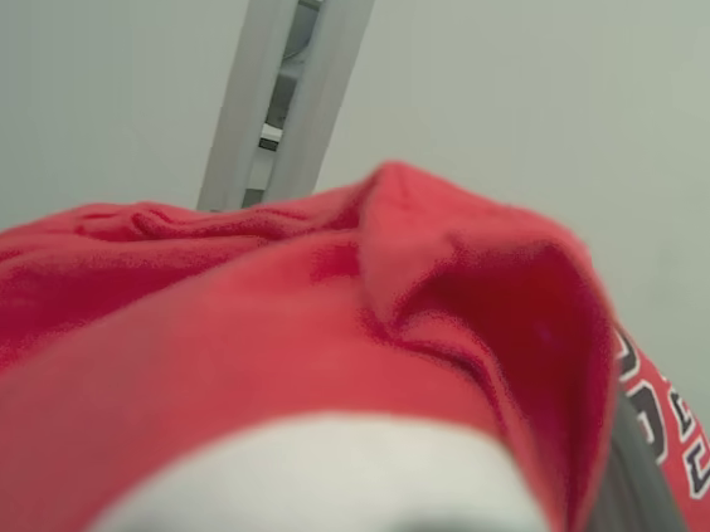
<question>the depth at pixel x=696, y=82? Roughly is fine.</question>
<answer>0.60 metres.</answer>
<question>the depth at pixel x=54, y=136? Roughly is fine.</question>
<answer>0.49 metres.</answer>
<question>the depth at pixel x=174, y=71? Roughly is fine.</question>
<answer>0.49 metres.</answer>
